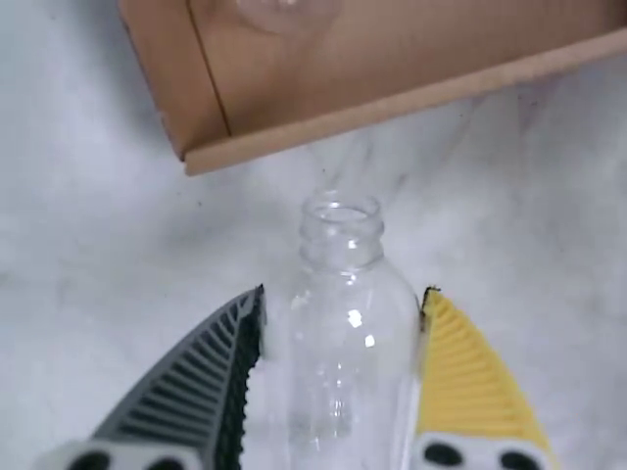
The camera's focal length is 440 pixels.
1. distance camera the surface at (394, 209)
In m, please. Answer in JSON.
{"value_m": 0.154}
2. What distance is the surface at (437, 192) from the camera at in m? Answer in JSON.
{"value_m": 0.152}
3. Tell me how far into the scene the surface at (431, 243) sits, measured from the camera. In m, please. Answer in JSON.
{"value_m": 0.156}
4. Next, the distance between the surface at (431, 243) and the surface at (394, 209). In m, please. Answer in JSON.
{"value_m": 0.018}
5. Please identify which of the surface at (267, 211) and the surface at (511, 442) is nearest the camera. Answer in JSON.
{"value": "surface at (511, 442)"}
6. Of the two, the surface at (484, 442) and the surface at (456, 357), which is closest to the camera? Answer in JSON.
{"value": "surface at (484, 442)"}
